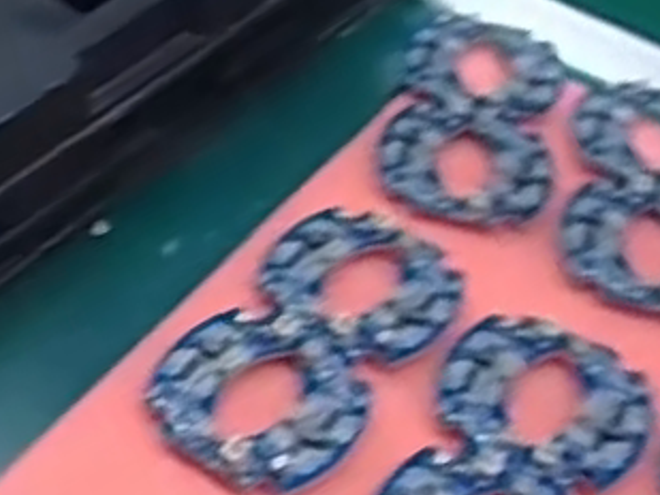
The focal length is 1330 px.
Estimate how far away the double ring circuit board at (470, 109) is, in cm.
53.8
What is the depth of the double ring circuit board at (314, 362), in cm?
44.8
